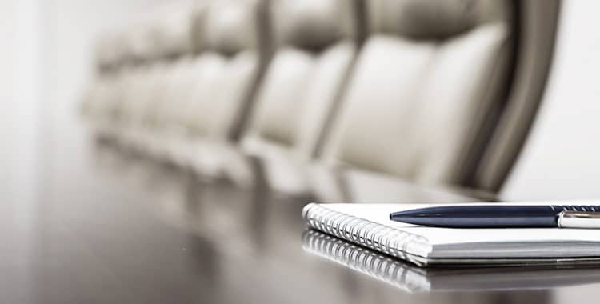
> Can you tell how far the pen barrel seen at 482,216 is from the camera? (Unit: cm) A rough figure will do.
61 cm
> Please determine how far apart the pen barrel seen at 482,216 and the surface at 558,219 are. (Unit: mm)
36 mm
